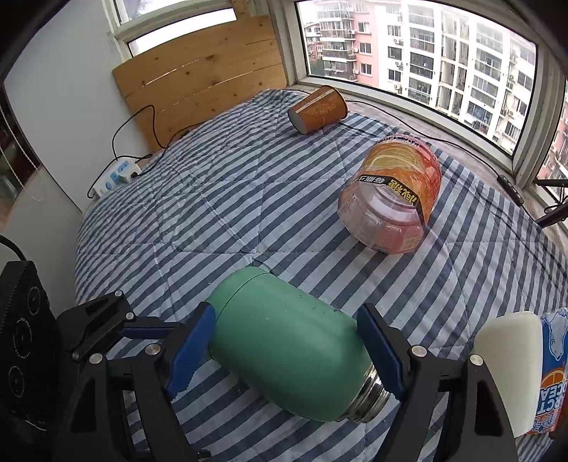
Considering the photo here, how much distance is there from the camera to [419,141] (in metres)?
0.164

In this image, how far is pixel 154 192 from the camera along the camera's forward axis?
32.3 cm

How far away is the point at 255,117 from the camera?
40.7cm

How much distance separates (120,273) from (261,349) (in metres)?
0.252

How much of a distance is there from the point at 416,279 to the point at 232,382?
0.185 meters

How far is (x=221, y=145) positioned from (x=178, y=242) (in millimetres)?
216

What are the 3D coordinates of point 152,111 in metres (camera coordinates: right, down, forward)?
(-0.320, -0.327, 0.381)

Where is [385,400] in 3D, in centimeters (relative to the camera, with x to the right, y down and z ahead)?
(5.8, 8.9, 9.4)

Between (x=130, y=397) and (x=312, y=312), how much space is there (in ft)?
0.710

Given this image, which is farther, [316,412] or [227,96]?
[227,96]

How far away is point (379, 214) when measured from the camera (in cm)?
15.2

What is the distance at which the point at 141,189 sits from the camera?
0.338m

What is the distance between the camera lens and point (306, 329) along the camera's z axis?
0.341 feet

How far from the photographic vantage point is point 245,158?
12.53 inches

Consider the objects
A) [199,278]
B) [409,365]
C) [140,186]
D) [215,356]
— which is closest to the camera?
[409,365]

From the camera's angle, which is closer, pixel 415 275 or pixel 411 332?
pixel 411 332

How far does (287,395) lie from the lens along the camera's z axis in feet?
0.313
